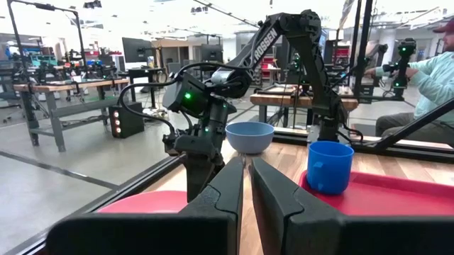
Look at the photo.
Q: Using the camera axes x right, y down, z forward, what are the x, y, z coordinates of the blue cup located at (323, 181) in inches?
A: (7.5, 4.1, 18.1)
